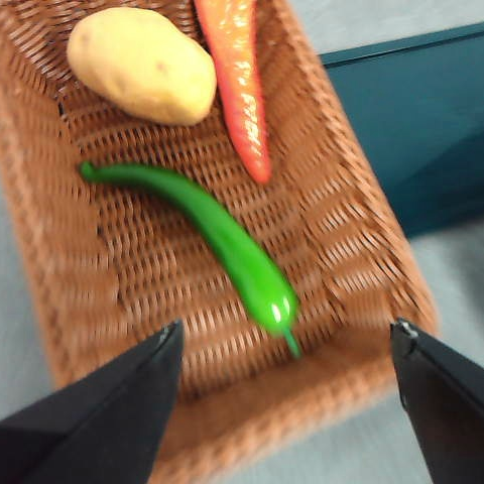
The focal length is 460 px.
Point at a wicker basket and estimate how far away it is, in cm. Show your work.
Pixel: (362, 253)
Edges: (25, 272), (345, 118)
Size in the image = √((345 − 25)² + (272 − 118)²) = 355 px
Actual size ≈ 20.2 cm
Depth = focal length × actual size ÷ size in the image = 460 × 20.2 ÷ 355 = 26.2 cm
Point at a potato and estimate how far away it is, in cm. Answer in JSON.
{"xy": [142, 65], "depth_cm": 27.2}
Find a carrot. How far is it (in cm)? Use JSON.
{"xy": [241, 92], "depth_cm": 30.2}
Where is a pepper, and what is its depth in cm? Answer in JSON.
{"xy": [216, 238], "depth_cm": 27.9}
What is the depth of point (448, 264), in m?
0.342
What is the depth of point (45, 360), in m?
0.274
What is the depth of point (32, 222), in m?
0.239
